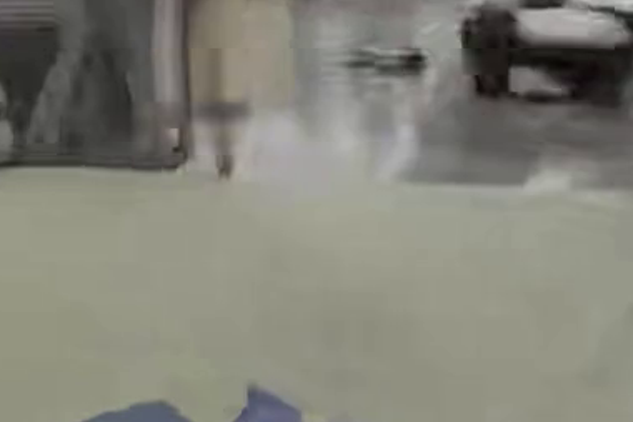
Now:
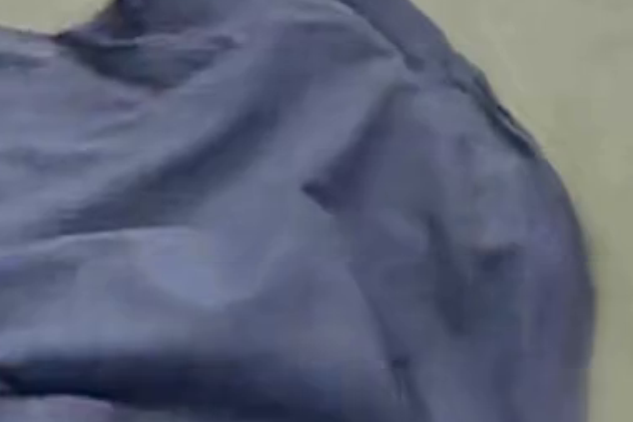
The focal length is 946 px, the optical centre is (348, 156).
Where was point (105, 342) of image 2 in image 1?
out of view
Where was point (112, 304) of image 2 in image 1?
out of view
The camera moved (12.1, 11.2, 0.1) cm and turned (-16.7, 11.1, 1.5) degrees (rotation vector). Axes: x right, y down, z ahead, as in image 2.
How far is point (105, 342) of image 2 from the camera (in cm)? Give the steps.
Match in image 1: out of view, so can't triangulate
Depth by eye ~ 27.7 cm
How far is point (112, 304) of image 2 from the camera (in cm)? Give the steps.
Match in image 1: out of view, so can't triangulate
Depth by eye ~ 28.9 cm
